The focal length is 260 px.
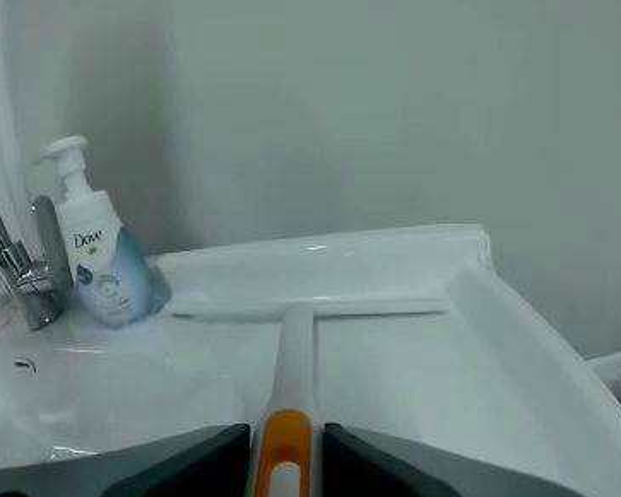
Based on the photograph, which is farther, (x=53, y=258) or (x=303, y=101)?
(x=303, y=101)

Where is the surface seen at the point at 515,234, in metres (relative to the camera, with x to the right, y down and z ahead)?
(0.311, -0.032, 0.348)

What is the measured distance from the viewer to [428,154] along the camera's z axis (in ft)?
1.08

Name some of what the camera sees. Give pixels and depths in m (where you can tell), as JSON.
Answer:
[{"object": "sink ledge", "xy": [423, 356]}, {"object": "squeegee", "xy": [295, 356]}, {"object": "soap bottle", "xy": [101, 270], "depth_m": 0.169}]

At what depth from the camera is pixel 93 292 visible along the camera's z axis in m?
0.17

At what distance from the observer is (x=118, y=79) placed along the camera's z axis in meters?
0.30

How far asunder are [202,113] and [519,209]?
461 millimetres

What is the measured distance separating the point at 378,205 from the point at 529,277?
0.29 meters

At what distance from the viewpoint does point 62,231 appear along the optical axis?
15.8 cm

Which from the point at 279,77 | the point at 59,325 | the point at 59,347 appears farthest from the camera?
the point at 279,77

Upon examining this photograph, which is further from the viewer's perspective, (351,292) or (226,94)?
(226,94)

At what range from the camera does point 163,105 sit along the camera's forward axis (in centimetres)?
31.7

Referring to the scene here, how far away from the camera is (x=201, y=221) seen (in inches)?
14.56

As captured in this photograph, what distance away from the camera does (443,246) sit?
0.22 metres

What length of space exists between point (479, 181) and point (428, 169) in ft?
0.26

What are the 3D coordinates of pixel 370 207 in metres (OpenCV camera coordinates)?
(0.081, -0.056, 0.354)

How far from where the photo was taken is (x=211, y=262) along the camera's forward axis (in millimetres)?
222

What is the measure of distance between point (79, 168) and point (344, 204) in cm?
29.6
